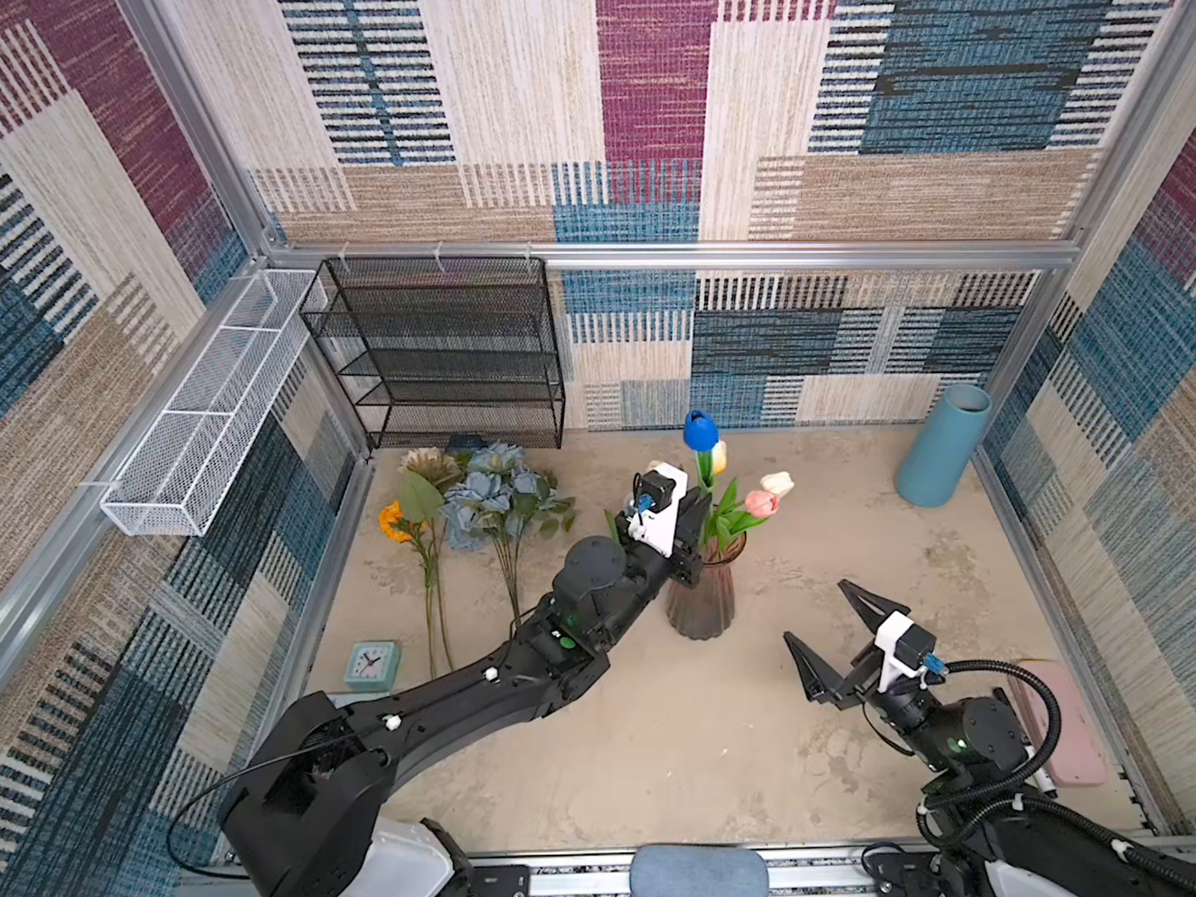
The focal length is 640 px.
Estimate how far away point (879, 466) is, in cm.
122.0
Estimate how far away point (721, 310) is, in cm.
108.8
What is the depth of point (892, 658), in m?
0.64
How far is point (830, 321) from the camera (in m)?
1.11
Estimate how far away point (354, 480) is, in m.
1.24
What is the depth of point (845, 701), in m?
0.67
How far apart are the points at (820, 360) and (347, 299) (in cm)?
80.8
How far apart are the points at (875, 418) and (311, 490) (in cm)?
105.1
